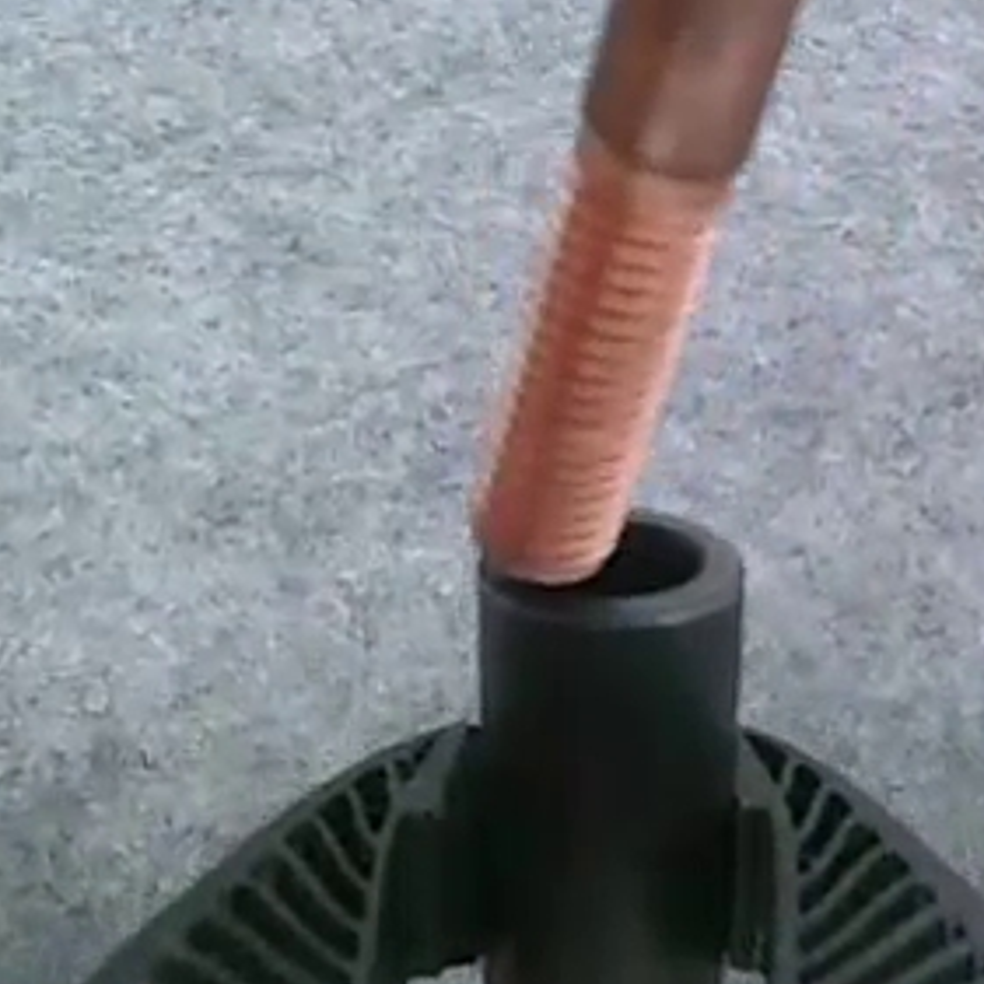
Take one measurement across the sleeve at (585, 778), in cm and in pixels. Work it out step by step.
Physical size ≈ 2.0 cm
Opposite edges: (472, 772), (738, 788)
Size in pixels = √((738 − 472)² + (788 − 772)²) = 266 px
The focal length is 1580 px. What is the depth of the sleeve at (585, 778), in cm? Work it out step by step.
Depth = focal length × physical size ÷ size in pixels = 1580 × 2.0 ÷ 266 = 11.9 cm
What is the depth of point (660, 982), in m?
0.12
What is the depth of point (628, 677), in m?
0.11
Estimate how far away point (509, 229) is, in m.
0.32
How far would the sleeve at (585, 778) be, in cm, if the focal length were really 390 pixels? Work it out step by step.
Depth = focal length × physical size ÷ size in pixels = 390 × 2.0 ÷ 266 = 2.9 cm
